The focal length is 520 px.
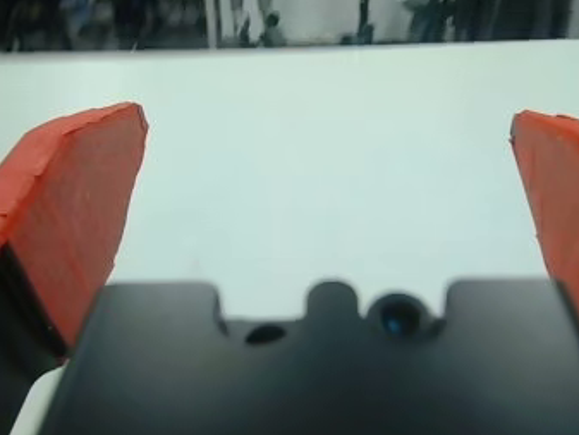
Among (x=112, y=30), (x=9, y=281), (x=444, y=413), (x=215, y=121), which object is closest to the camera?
(x=444, y=413)

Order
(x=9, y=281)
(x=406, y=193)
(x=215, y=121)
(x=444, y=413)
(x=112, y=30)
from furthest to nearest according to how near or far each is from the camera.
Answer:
(x=112, y=30), (x=215, y=121), (x=406, y=193), (x=9, y=281), (x=444, y=413)

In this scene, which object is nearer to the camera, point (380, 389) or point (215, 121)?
point (380, 389)

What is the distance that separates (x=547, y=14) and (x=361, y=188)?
5.796 ft

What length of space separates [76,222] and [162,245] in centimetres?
18.3

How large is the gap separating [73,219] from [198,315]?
1.96 inches

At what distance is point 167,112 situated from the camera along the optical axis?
0.471 m

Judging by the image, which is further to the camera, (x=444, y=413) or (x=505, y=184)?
(x=505, y=184)

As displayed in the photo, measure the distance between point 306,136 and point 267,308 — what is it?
0.204 metres

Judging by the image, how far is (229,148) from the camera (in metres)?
0.388

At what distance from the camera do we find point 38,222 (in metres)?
0.087

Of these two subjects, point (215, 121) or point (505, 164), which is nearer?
point (505, 164)

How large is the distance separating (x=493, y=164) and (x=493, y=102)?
14.4cm

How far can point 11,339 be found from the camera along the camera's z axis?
0.280ft

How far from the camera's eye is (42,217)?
0.087 meters

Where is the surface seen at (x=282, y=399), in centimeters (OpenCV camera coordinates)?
(-0.1, 1.7, 5.0)

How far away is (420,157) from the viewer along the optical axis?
359mm

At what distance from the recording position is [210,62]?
63.5 cm

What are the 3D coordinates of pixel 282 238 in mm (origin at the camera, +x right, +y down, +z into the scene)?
(-3, 11, 279)

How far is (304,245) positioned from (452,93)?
299 millimetres

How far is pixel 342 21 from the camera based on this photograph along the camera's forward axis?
310.1 centimetres

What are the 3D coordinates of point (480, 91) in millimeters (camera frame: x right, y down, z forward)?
(187, -123, 486)

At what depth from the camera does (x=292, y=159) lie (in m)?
0.366
